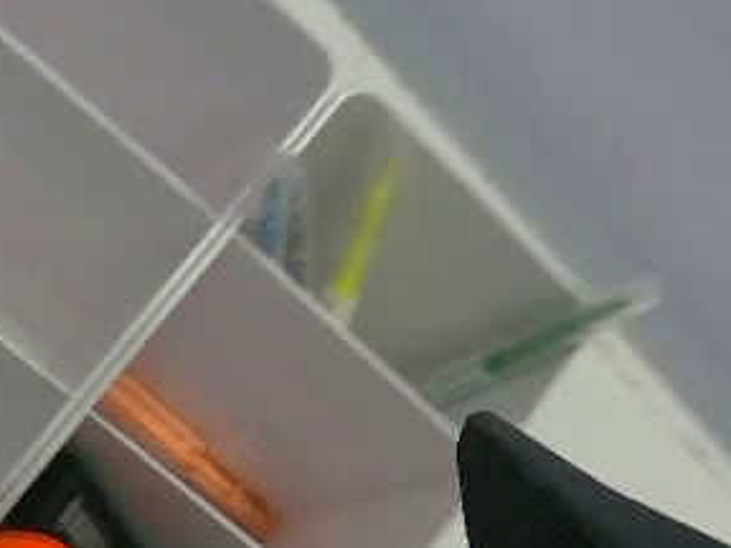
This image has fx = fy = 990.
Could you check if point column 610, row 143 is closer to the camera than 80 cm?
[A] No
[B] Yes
B
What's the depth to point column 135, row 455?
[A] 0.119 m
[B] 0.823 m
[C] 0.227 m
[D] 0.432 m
C
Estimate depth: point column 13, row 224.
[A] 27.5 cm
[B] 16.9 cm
A
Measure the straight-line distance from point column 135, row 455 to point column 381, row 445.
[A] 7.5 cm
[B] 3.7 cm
A
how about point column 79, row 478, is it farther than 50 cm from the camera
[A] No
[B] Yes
A
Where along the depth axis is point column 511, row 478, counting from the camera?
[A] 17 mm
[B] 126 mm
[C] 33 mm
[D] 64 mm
B
